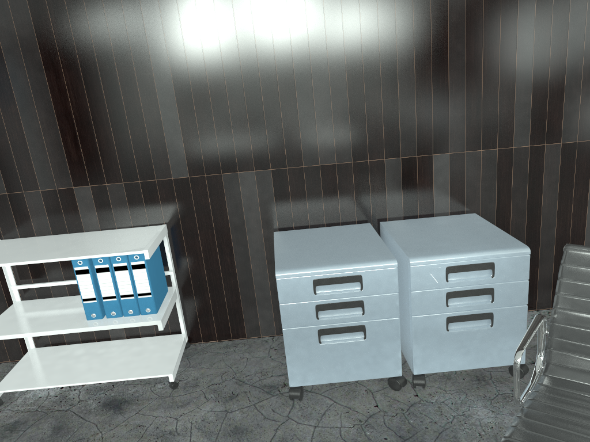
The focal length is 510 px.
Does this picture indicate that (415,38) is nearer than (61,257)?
No

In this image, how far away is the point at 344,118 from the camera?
234 centimetres

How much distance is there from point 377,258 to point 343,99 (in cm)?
78

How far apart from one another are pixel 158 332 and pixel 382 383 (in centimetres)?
118

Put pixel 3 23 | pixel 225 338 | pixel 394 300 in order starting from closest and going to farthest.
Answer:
pixel 394 300, pixel 3 23, pixel 225 338

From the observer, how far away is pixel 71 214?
2.41 metres

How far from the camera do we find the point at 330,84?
2301 mm

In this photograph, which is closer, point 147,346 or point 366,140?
point 366,140

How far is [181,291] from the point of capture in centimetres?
257

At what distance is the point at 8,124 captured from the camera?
7.47 ft

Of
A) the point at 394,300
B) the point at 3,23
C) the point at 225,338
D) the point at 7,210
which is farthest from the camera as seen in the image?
the point at 225,338

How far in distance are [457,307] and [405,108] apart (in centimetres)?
93

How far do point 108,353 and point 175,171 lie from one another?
0.95 meters

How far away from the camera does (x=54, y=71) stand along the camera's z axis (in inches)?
87.6

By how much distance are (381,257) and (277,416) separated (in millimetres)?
768

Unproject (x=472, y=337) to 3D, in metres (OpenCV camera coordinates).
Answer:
(0.72, 0.47, 2.07)

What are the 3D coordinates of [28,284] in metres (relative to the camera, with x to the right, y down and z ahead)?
(-1.31, 0.31, 2.52)

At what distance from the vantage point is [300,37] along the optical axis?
7.36ft

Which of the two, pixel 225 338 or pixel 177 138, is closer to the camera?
pixel 177 138

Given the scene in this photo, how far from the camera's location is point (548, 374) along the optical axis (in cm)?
155

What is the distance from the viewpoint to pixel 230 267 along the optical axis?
254 centimetres

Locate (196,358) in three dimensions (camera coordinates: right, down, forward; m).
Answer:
(-0.49, 0.68, 2.54)

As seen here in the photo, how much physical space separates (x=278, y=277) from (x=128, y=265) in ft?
2.21
